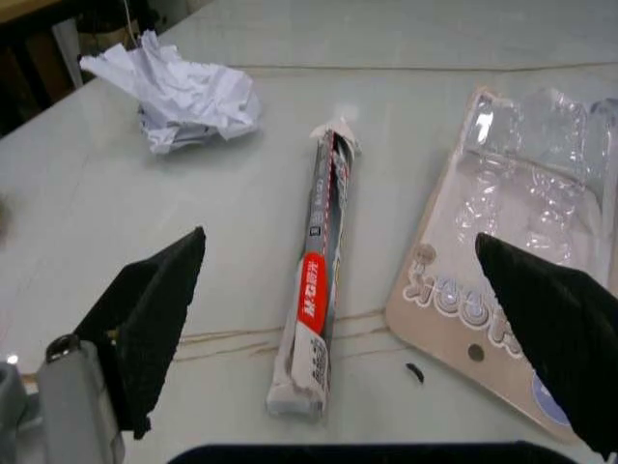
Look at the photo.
**Camera-to-point 210,373 range? I need it in cm. Format: JSON**
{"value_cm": 18.0}

**whats closer to the camera point 366,301 or point 312,100
Format: JSON**
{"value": "point 366,301"}

**Need depth of point 376,358 from the camera. I need it in cm. Format: JSON**
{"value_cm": 18.0}

**Along the viewing direction, how far away is point 368,409? I need it in cm. Format: JSON**
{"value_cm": 16.3}

**From this vantage point, how far off is point 314,279? I need it in cm. Format: JSON**
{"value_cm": 18.0}

**Point 376,358 and point 210,373: distance? I need it in cm. Format: JSON**
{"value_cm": 9.6}

**Depth reading at point 160,343? I need it in cm. Format: JSON**
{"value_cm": 8.4}

**How far are point 368,409 and point 312,100 from each other? I need it in cm. Format: JSON**
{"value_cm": 28.9}

